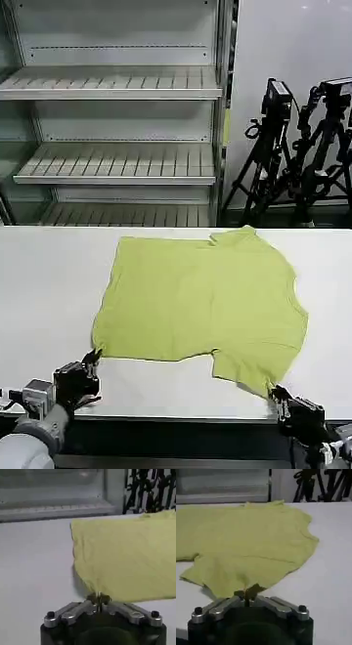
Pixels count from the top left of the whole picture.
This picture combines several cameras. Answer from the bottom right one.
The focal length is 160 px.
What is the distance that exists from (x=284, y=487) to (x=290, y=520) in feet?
3.673

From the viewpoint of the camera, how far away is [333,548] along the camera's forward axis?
0.344 metres

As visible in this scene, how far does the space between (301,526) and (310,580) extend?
0.220 meters

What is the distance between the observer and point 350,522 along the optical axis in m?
0.463

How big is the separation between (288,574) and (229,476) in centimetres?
137.3

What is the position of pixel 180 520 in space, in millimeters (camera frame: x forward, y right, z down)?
(524, -296, -129)

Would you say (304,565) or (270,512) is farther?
(270,512)

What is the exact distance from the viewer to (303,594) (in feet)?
0.760

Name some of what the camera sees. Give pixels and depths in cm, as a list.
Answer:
- cloth (238, 580): 25.2 cm

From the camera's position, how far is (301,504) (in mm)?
629

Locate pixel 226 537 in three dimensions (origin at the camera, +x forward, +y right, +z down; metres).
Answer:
(0.395, -0.096, -0.049)

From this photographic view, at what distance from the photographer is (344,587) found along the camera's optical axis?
24.6 centimetres

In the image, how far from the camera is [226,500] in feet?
3.650

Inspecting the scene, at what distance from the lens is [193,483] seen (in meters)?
1.436

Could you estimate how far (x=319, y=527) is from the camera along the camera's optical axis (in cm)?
44.2

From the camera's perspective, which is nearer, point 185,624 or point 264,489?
point 185,624

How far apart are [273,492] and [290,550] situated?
1218 millimetres

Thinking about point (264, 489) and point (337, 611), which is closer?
point (337, 611)
